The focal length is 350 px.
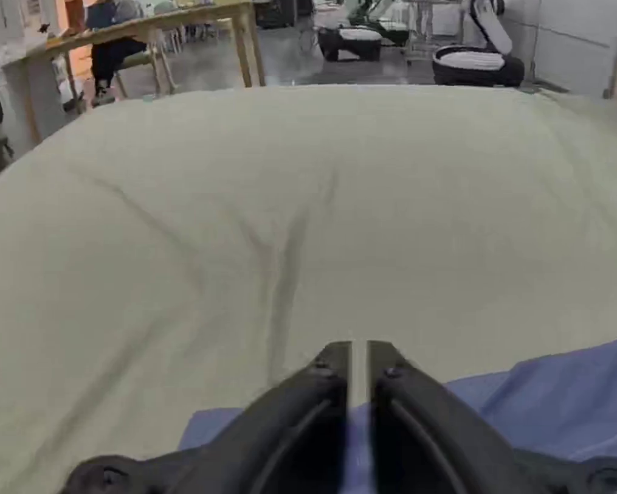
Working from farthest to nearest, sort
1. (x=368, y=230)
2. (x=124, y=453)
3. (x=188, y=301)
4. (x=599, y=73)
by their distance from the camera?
(x=599, y=73), (x=368, y=230), (x=188, y=301), (x=124, y=453)

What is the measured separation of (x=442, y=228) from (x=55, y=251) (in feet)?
1.723

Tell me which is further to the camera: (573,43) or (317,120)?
(573,43)

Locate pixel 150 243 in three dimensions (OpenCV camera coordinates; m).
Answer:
(-0.200, 0.001, 0.414)

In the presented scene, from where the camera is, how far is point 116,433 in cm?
23.0

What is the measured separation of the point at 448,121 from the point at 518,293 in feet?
1.670

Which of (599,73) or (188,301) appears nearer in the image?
(188,301)

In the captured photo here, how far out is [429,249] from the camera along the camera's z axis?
0.374m

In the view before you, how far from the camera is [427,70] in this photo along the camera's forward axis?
9.845 ft

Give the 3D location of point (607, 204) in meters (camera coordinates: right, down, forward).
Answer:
(0.467, -0.050, 0.402)

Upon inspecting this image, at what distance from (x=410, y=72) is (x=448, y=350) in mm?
3344

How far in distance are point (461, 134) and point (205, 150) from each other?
0.512 meters

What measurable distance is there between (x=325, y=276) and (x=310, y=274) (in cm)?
1.6

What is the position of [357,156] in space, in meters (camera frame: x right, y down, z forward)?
(0.081, -0.152, 0.566)

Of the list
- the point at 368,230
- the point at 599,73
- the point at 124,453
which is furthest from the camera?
the point at 599,73

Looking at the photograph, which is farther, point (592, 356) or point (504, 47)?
point (504, 47)

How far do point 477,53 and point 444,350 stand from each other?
259.0 centimetres

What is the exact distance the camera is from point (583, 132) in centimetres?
61.3

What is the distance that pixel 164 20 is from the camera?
56.67 inches

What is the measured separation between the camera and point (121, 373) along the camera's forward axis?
27.4 cm

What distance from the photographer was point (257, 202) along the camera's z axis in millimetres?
475

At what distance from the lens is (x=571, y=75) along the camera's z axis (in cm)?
213.4

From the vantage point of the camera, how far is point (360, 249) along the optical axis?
386 mm
